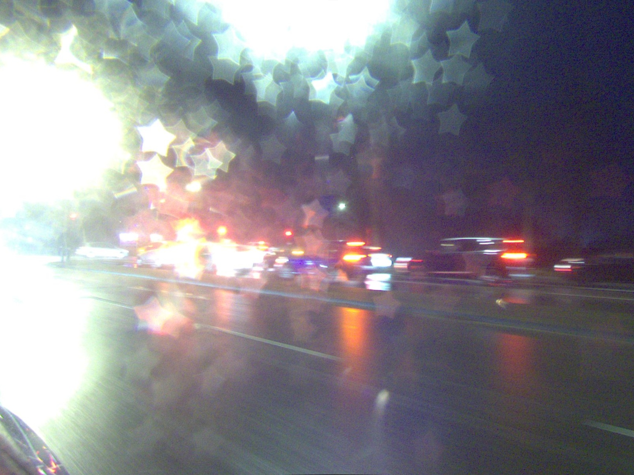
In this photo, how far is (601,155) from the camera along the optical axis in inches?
1067

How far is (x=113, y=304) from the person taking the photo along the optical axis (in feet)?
32.9

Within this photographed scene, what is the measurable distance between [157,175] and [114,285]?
28.9 m

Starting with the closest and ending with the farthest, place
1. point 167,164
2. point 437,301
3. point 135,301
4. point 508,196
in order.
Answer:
1. point 437,301
2. point 135,301
3. point 508,196
4. point 167,164

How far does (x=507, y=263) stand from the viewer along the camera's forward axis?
41.7 feet

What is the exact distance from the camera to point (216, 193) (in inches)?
1690

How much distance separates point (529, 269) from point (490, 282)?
1336mm

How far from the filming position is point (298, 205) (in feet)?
158

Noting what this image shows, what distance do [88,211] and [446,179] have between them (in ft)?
187

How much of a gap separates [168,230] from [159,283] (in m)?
27.7

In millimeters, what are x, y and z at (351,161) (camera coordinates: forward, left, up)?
(31374, -2793, 5918)

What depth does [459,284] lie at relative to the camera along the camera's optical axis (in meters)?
13.8

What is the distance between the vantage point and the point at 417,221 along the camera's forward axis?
5776 cm

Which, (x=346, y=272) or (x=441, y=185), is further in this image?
(x=441, y=185)

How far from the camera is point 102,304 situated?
386 inches

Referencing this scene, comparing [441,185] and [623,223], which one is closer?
[623,223]

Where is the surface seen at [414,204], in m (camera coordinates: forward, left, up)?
(58.46, -14.68, 4.78)

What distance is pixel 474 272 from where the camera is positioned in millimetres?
13435

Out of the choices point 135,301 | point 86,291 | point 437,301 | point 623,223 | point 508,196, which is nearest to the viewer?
point 437,301

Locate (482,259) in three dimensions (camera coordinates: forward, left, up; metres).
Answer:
(13.31, -5.70, -0.72)

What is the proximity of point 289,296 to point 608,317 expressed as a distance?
23.5ft

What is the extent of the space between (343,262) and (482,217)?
27.0 meters

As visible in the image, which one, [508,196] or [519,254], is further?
[508,196]
